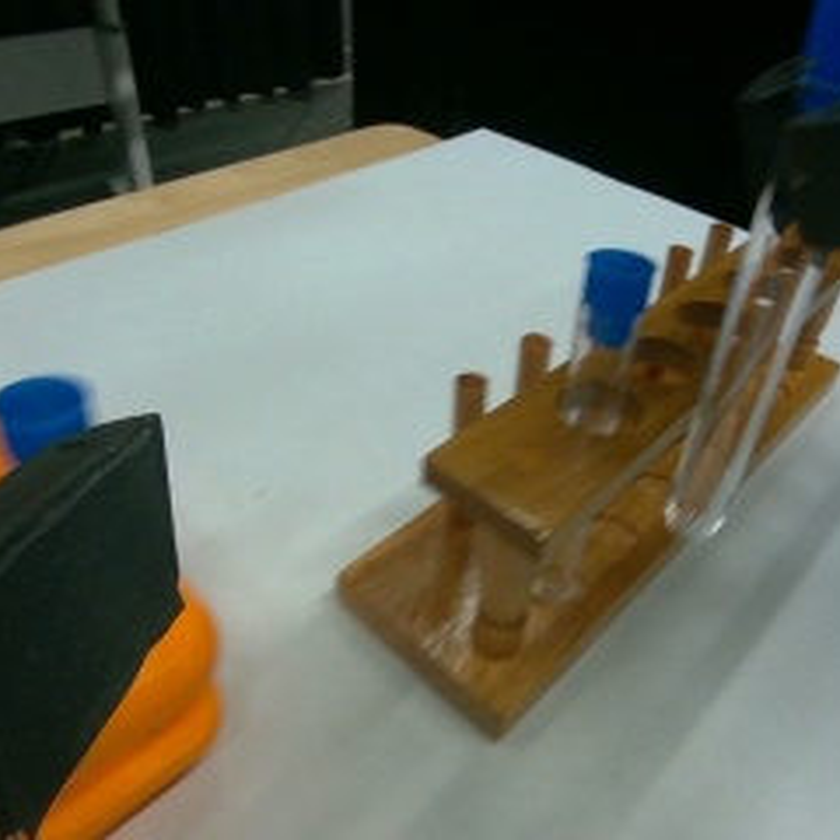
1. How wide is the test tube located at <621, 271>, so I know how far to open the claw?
approximately 0.013m
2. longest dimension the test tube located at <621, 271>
approximately 0.043m
